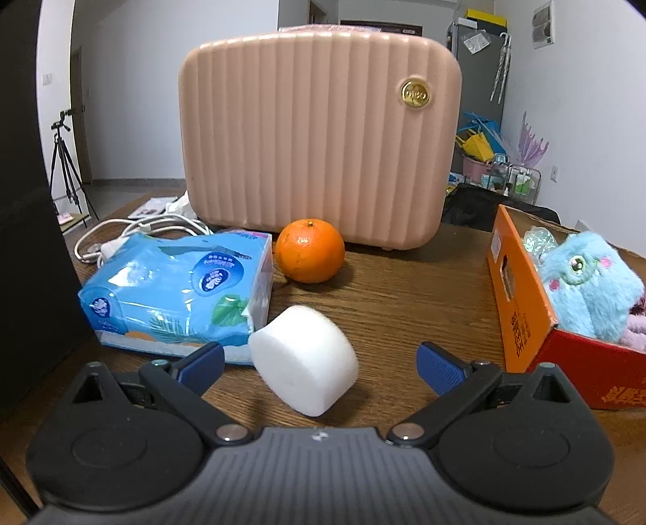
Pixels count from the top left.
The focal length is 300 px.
<question>If this image were split down the middle into two tiles, which tile would lack the tissue pack, left or right?
(A) right
(B) left</question>
<answer>A</answer>
<question>If a vertical line is drawn on the image halfway between the tissue pack and the white sponge, is the white sponge to its right or left?
(A) right
(B) left</question>
<answer>A</answer>
